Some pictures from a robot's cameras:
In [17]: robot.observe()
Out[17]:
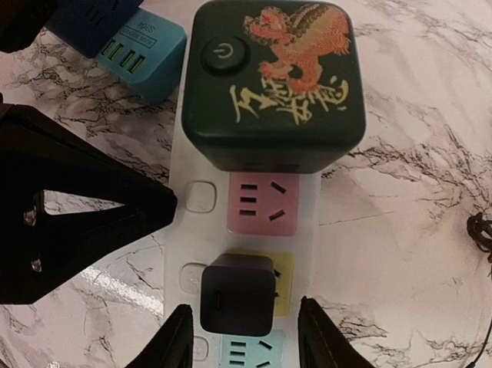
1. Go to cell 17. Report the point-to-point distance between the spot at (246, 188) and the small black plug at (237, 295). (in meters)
0.054
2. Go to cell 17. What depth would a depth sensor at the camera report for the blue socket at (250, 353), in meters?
0.121
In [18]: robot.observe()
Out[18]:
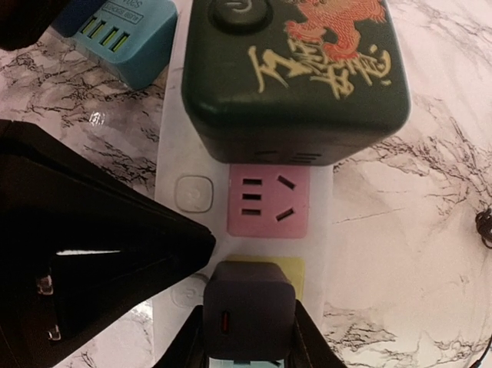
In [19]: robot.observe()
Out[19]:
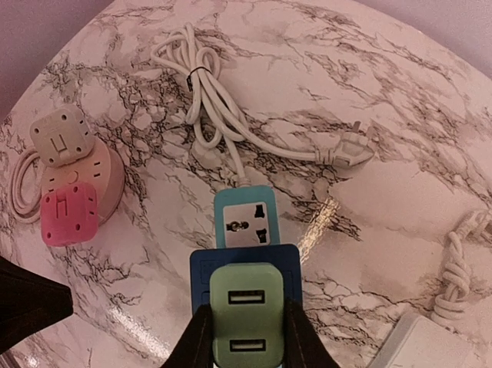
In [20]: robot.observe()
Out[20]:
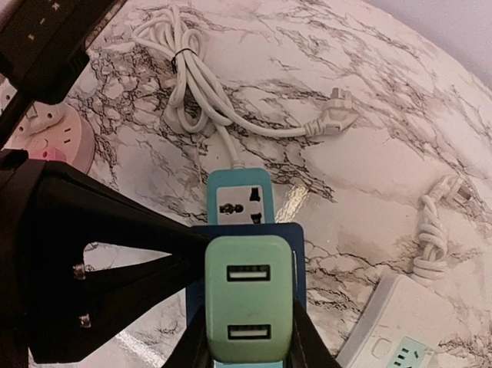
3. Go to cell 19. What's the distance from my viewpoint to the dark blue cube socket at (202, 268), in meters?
0.134
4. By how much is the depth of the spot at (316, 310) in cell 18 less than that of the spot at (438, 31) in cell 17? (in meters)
0.055
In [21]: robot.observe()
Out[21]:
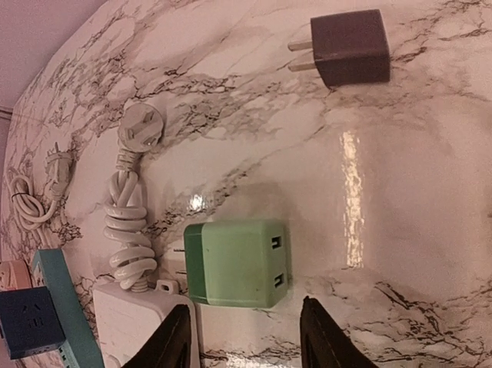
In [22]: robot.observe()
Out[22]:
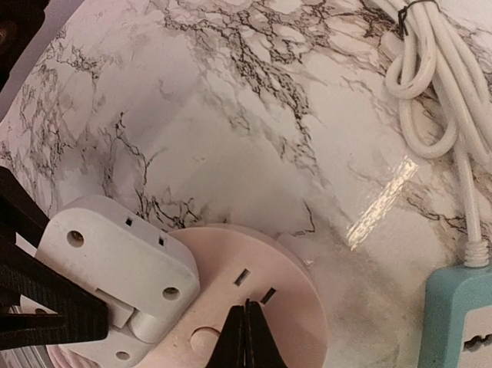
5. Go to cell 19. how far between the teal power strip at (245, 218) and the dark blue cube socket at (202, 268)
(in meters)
0.074
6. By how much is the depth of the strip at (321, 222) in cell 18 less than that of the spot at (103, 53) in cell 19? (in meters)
0.231
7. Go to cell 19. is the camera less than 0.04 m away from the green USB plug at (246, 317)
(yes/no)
no
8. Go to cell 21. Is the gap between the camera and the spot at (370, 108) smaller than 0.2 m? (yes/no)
yes
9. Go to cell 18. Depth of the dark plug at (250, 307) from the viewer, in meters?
0.074
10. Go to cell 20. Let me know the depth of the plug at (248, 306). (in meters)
0.070
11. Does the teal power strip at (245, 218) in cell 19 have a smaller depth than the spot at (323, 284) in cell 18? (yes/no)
no
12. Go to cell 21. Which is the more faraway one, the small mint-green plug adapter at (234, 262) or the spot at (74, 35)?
spot at (74, 35)
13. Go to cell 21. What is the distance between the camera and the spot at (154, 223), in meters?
0.176
